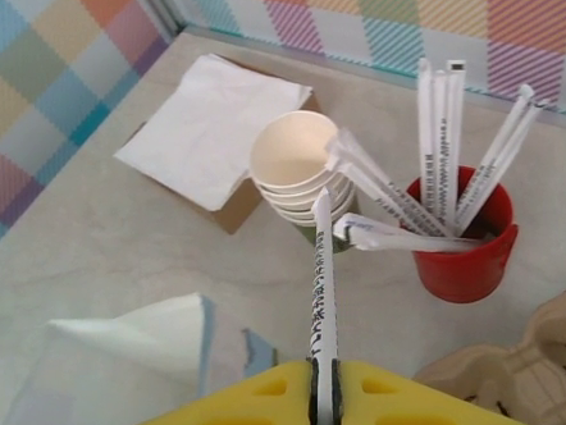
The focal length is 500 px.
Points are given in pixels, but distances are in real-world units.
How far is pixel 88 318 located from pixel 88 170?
25.3 centimetres

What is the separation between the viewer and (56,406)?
0.338 m

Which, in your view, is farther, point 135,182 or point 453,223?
point 135,182

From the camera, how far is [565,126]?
579 mm

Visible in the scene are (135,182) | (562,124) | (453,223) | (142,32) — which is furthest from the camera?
(142,32)

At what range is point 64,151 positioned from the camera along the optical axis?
2.947 feet

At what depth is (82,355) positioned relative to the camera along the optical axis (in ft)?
1.171

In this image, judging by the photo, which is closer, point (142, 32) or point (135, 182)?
point (135, 182)

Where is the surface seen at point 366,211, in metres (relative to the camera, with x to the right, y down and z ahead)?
(0.102, -0.001, 0.602)

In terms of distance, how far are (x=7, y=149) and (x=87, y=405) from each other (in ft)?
1.946

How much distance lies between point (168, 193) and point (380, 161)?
11.97 inches

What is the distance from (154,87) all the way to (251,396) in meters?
0.847

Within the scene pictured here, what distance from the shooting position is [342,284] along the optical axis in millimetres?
565

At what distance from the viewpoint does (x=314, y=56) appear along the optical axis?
0.788 metres

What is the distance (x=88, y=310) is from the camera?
0.669 metres

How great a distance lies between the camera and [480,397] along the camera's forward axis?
1.373 ft

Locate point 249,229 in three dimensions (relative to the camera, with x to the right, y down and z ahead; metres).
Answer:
(-0.042, 0.022, 0.647)

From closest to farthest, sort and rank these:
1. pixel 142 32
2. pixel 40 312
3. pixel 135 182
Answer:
pixel 40 312, pixel 135 182, pixel 142 32

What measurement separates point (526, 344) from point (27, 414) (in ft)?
1.171

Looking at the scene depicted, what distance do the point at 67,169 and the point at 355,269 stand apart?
51.6 centimetres

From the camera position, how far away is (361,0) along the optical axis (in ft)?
2.091

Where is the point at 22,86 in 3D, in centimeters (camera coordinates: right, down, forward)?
(-40.4, -19.7, 79.9)

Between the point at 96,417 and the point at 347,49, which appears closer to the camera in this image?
the point at 96,417
